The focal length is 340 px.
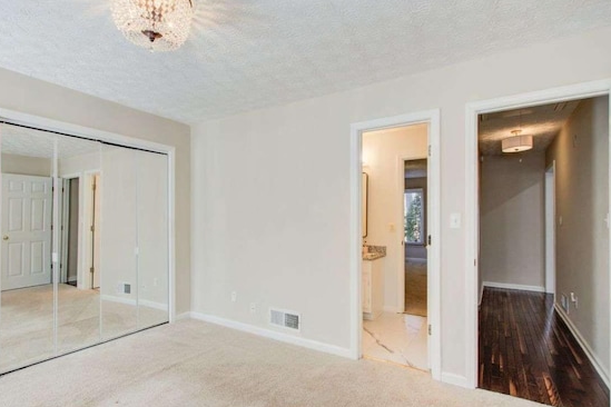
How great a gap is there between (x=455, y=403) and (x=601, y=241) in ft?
6.36

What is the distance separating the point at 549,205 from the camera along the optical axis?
6.08 m

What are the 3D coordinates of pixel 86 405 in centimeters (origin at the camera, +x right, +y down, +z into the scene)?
(-149, 137, 223)

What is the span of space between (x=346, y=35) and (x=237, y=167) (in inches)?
82.7

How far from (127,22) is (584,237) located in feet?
14.1

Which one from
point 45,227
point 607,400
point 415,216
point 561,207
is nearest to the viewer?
point 607,400

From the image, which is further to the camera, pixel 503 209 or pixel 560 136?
pixel 503 209

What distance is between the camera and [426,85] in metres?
2.83

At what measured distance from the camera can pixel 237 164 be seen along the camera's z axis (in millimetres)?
3925

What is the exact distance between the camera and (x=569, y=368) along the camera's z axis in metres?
2.94

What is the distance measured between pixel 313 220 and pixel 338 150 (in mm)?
728

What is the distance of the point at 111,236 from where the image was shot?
356 cm

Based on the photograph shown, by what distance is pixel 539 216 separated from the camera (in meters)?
6.20

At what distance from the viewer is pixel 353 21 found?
208 cm

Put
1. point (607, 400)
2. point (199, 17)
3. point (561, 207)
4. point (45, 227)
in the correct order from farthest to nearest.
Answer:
1. point (561, 207)
2. point (45, 227)
3. point (607, 400)
4. point (199, 17)

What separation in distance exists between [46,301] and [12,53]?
2.06 m

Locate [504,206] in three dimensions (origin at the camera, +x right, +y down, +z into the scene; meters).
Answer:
(3.74, 0.06, 6.51)

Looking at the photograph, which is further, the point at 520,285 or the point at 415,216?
the point at 415,216

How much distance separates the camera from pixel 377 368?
287 centimetres

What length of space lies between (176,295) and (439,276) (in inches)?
119

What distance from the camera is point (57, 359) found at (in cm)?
293

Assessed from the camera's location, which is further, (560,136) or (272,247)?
(560,136)

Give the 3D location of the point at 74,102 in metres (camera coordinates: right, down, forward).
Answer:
(-2.16, -0.94, 3.13)
